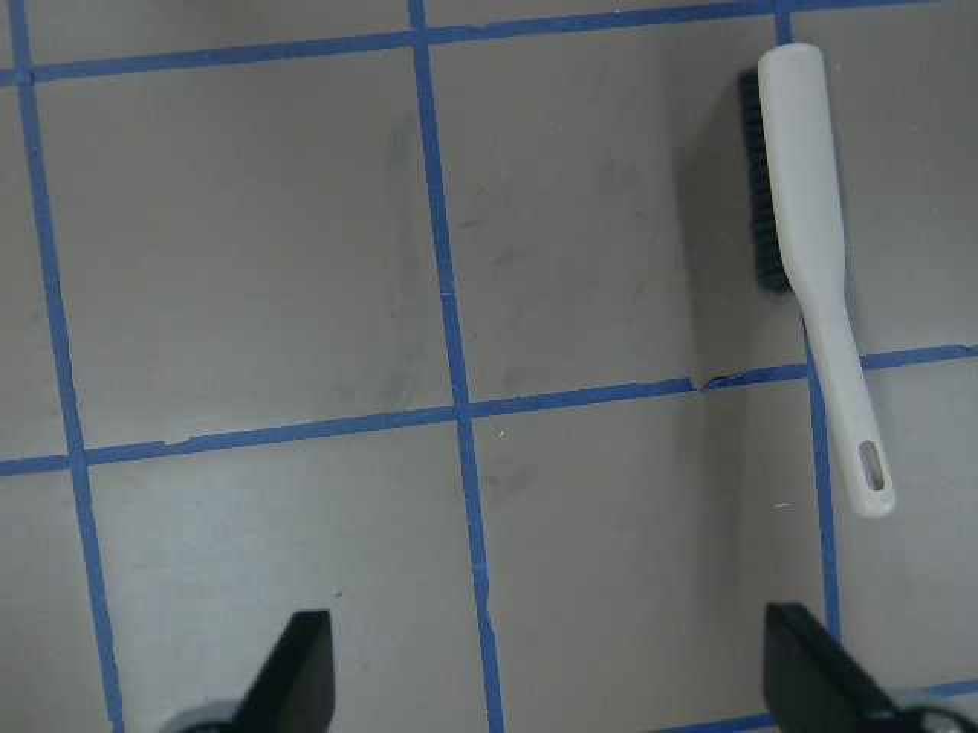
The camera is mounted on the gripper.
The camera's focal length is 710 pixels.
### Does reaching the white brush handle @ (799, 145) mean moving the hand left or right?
right

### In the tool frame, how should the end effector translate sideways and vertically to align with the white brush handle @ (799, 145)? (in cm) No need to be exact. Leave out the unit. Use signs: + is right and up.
17, 17

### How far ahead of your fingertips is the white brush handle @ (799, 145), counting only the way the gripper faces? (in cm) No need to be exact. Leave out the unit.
28

